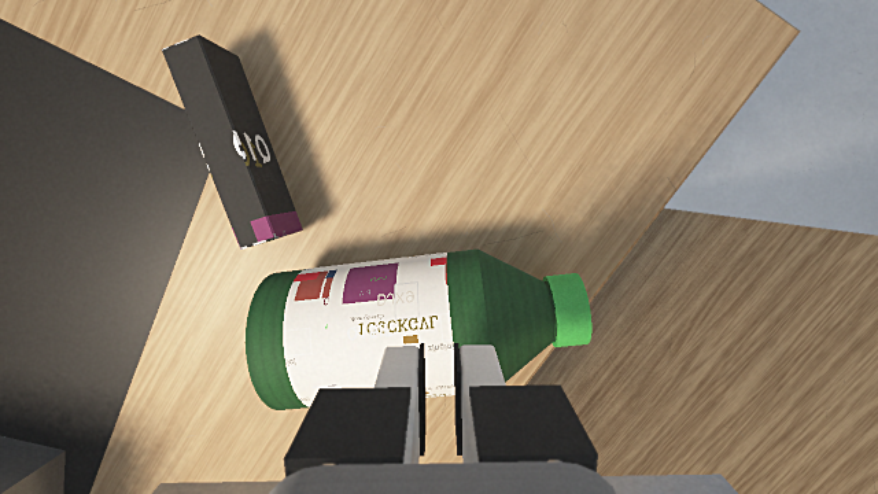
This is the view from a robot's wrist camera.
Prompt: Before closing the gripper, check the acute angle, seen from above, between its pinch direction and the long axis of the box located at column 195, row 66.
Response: 73°.

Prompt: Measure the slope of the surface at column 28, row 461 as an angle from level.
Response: 90°.

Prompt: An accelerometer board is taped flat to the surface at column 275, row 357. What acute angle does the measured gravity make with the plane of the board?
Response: 84°.

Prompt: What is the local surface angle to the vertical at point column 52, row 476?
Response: 0°.

